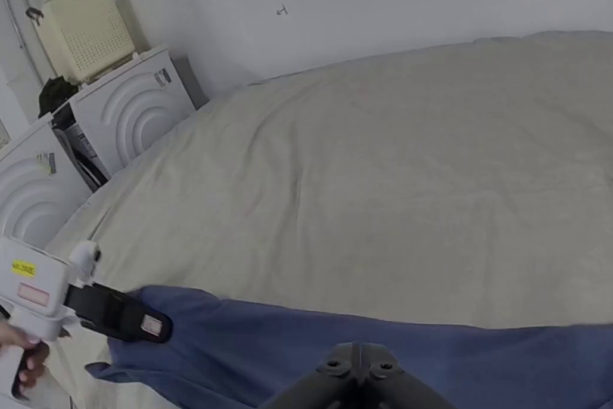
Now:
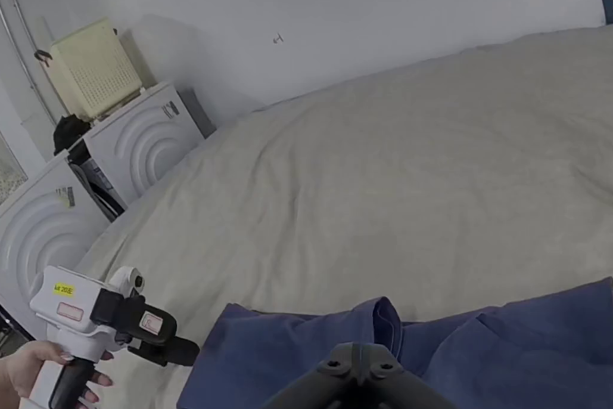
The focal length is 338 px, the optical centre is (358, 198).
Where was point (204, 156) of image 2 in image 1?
[194, 128]
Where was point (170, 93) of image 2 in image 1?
[164, 59]
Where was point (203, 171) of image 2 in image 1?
[193, 144]
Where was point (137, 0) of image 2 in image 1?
out of view
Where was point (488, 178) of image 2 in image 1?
[516, 178]
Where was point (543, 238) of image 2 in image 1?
[579, 250]
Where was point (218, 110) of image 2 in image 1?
[212, 81]
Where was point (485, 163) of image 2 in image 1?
[511, 161]
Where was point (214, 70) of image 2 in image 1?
[211, 38]
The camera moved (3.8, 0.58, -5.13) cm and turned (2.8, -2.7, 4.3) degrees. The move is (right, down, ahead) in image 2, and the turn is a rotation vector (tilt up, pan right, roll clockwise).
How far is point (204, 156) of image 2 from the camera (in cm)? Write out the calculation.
Match in image 1: (194, 128)
Lens distortion: too large to triangulate
Estimated depth ≈ 111.8 cm
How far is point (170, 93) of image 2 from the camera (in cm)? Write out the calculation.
Match in image 1: (164, 59)
Lens distortion: too large to triangulate
Estimated depth ≈ 141.3 cm
